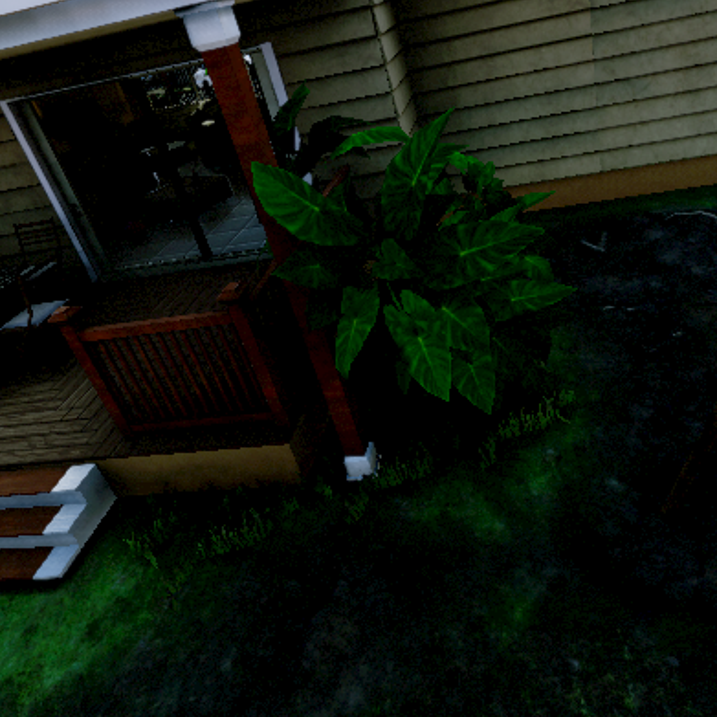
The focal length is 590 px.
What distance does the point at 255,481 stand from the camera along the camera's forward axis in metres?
4.19

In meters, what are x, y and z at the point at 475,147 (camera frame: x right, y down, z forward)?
(1.38, -2.46, 6.42)

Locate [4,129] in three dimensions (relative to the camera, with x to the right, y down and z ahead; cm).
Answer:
(-364, -244, 634)

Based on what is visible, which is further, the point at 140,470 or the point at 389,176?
the point at 140,470

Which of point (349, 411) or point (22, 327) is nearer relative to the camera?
point (349, 411)

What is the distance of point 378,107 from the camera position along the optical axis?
5350 millimetres

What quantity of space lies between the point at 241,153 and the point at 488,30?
4221mm

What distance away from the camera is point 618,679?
260 cm

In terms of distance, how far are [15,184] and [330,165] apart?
3555 millimetres

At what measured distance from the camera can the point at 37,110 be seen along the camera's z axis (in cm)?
1166

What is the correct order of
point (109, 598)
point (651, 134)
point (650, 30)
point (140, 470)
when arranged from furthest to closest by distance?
point (651, 134) → point (650, 30) → point (140, 470) → point (109, 598)

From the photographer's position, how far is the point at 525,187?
260 inches

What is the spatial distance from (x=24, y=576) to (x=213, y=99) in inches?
452

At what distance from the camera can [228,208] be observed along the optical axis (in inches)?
339

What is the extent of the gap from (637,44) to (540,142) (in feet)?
4.56

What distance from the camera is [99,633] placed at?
3648 mm

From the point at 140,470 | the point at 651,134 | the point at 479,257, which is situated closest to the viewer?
the point at 479,257

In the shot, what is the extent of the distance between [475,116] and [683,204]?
98.2 inches

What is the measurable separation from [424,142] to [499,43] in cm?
441

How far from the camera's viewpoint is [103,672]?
11.3 ft

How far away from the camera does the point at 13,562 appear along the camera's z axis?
428 cm

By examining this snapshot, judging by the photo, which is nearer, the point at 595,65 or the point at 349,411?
the point at 349,411

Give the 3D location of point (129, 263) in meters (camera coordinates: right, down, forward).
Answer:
(-2.79, -1.25, 7.61)
